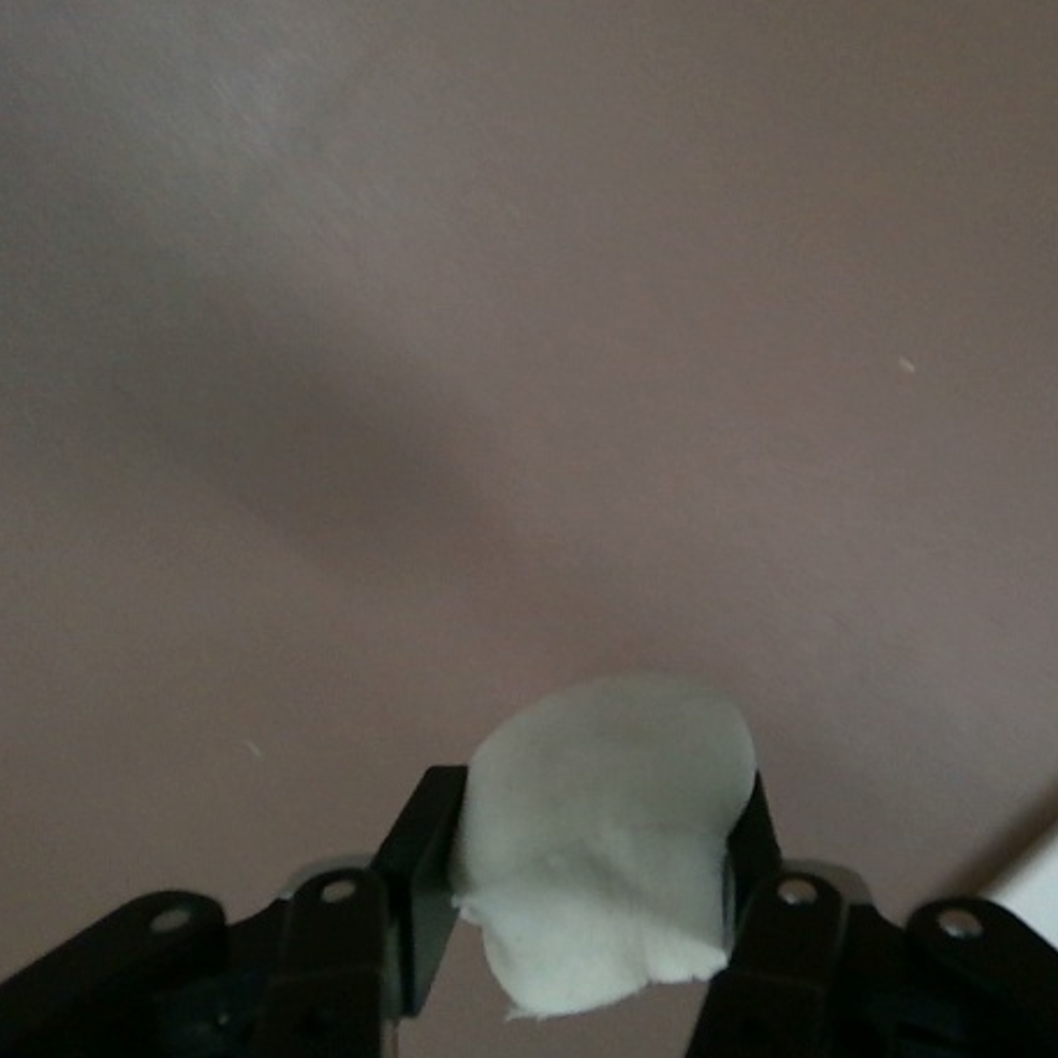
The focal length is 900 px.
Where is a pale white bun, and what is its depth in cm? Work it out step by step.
Pixel: (605, 816)
Edges: (603, 679), (603, 1005)
Apparent size = 1005 − 679 = 326 px
Physical size ≈ 5.2 cm
Depth = focal length × physical size ÷ apparent size = 900 × 5.2 ÷ 326 = 14.4 cm
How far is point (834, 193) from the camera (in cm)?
28.4
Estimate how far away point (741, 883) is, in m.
0.124
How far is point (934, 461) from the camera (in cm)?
29.9
